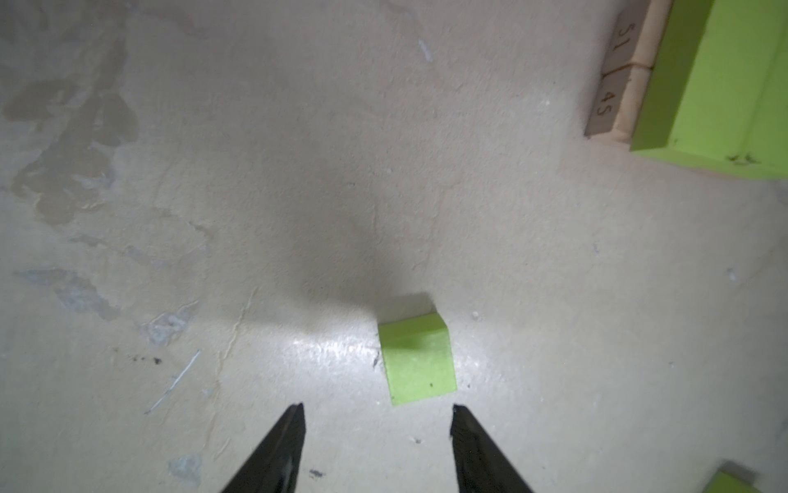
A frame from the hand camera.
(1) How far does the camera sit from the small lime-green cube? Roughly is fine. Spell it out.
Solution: Five inches
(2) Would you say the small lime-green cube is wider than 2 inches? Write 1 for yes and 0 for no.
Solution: 0
